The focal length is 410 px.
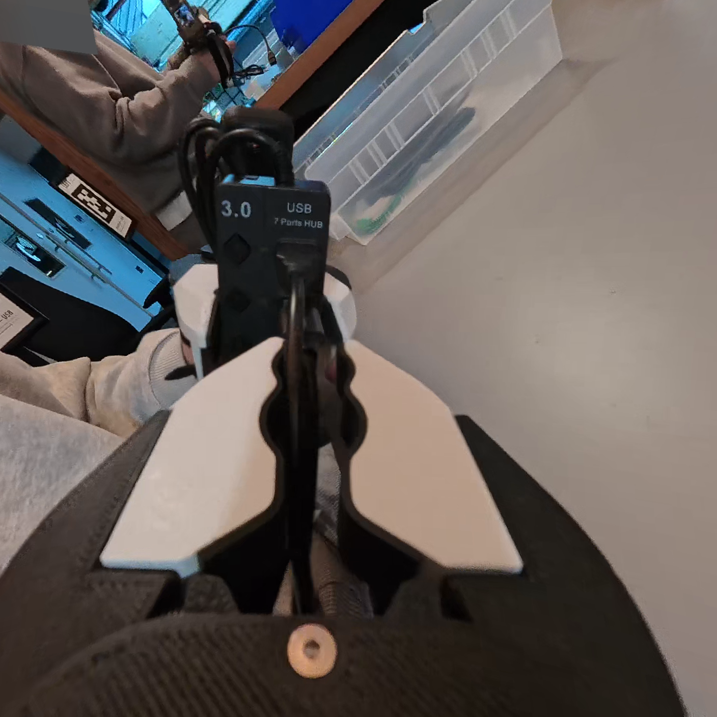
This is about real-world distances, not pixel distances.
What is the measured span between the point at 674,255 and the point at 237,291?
20.7 centimetres

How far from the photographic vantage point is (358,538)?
72 millimetres

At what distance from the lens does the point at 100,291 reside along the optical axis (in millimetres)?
4578

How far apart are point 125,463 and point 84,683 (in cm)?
4.0

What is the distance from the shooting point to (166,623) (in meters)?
0.050

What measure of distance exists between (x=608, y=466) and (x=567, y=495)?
0.019 m

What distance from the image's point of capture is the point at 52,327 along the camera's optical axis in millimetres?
1166

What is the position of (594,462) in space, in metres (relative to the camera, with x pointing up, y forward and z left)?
(-0.042, 0.173, -0.091)

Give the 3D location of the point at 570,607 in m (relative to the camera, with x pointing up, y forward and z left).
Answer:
(-0.036, 0.062, -0.030)

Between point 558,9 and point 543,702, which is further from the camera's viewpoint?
point 558,9

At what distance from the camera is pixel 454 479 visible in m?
0.081

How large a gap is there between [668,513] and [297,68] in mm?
759

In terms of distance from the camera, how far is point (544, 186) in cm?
32.0

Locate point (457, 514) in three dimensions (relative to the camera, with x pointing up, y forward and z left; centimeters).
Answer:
(-2.8, 7.4, -1.7)

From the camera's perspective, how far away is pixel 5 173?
4482mm

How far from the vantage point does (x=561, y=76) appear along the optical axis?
1.381ft

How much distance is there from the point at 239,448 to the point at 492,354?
0.620 feet

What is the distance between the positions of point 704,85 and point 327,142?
411 mm

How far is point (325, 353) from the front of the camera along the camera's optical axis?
193mm

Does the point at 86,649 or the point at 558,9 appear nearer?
the point at 86,649
